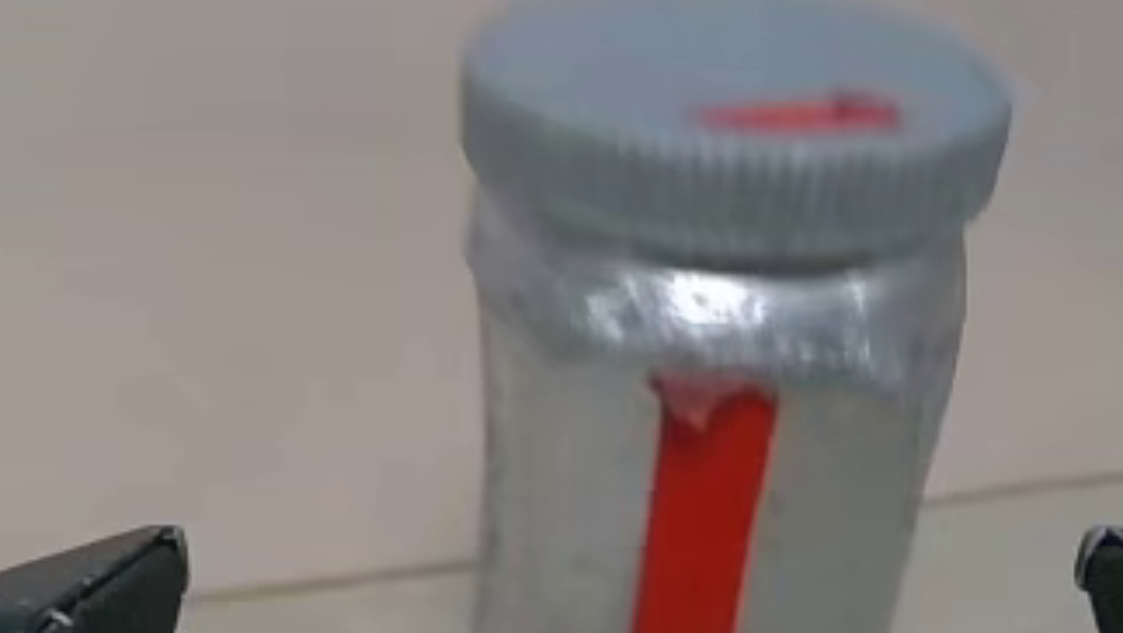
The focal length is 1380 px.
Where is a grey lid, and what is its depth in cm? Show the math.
Position in the image: (711, 123)
Endpoints: (464, 100), (1004, 145)
Size in pixels = √((1004 - 464)² + (145 - 100)²) = 542 px
Physical size ≈ 4.7 cm
Depth = focal length · physical size / size in pixels = 1380 · 4.7 / 542 = 12.0 cm
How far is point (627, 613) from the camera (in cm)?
13.1
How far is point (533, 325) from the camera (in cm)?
12.0
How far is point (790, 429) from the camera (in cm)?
11.8
